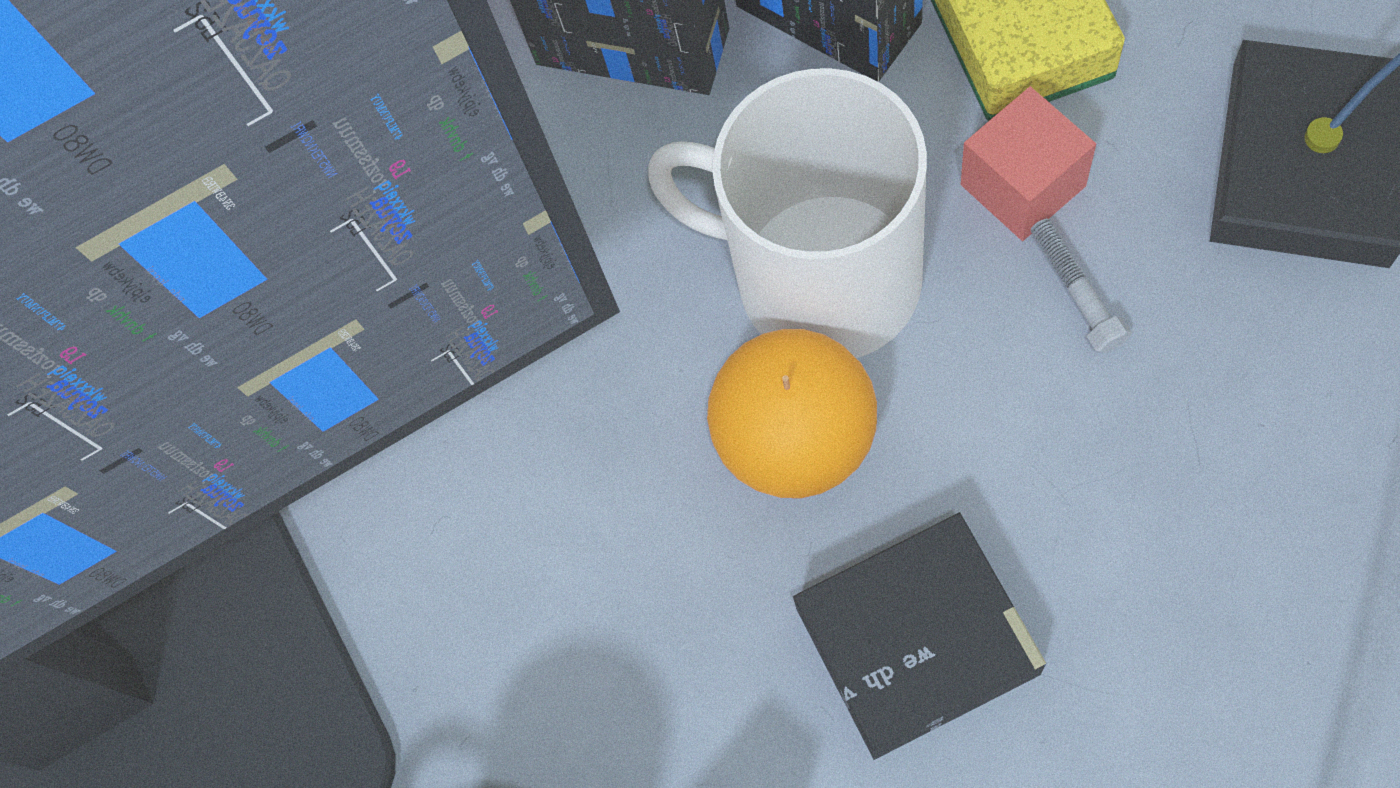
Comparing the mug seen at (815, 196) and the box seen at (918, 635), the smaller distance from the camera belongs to the box.
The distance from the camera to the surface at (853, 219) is seventy-two centimetres.
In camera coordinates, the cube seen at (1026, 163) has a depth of sixty-eight centimetres.
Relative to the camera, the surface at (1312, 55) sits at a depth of seventy centimetres.
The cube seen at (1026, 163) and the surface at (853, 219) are eight centimetres apart.
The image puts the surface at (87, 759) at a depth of sixty-seven centimetres.
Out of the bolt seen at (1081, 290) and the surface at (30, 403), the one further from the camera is the bolt seen at (1081, 290).
